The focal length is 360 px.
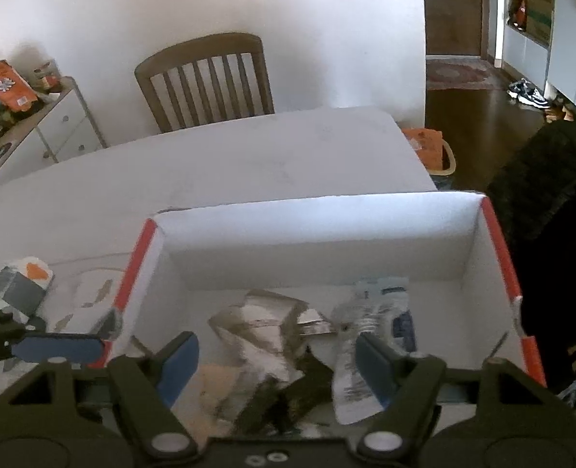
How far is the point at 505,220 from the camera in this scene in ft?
1.924

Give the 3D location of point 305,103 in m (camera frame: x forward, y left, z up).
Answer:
(1.258, -0.066, 0.476)

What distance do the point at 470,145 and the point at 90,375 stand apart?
6.596 feet

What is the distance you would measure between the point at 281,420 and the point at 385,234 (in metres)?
0.165

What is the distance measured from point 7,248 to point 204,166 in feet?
1.296

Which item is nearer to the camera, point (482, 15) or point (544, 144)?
point (544, 144)

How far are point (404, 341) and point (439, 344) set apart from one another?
4.4 cm

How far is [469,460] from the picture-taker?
0.046m

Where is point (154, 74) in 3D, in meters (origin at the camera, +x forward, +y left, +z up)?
(1.089, 0.448, 0.553)

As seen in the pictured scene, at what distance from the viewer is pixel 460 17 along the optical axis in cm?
226.4

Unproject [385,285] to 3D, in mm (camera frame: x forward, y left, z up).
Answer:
(318, -89, -46)

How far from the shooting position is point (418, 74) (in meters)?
1.157

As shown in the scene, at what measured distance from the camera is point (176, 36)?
1053 mm

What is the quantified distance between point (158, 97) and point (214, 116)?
0.218m

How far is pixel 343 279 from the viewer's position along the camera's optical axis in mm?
334

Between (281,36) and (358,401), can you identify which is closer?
(358,401)

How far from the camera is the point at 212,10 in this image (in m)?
0.998

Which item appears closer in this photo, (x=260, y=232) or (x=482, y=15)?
(x=260, y=232)

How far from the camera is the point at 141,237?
28.5cm

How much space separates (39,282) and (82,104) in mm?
1076

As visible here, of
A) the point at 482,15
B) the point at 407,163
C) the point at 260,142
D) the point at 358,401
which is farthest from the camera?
the point at 482,15

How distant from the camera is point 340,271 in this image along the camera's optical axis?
12.80 inches

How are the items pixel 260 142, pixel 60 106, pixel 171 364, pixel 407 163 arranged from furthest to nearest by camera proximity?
pixel 60 106 → pixel 260 142 → pixel 407 163 → pixel 171 364
